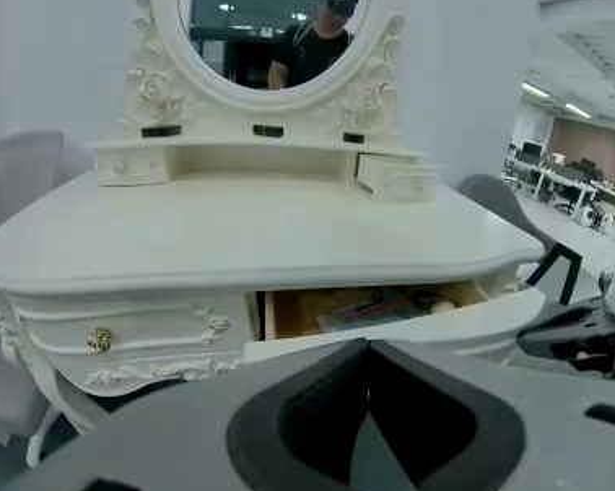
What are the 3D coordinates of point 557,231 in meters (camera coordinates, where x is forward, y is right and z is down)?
(2.746, 4.040, -0.130)

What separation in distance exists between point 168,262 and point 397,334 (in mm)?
255

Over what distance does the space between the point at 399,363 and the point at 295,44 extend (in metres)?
0.653

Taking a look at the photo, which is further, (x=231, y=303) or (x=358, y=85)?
(x=358, y=85)

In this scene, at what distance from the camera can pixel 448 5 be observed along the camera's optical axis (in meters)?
0.404

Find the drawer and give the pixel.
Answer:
(383, 311)

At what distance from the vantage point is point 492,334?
216 millimetres

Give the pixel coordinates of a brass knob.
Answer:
(98,337)

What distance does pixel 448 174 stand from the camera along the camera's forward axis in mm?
680

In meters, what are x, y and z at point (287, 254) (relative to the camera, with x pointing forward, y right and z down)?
(0.291, -0.024, 0.010)

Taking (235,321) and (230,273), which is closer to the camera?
(230,273)

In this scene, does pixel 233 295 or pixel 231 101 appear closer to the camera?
pixel 233 295

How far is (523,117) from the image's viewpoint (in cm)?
345.3

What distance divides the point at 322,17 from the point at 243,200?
1.541 ft

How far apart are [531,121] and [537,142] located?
1.749 feet

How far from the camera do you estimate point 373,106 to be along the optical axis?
20.75 inches

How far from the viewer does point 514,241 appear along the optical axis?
0.325 metres

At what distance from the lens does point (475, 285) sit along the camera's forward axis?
33.0 centimetres

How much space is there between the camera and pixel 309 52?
0.487 meters
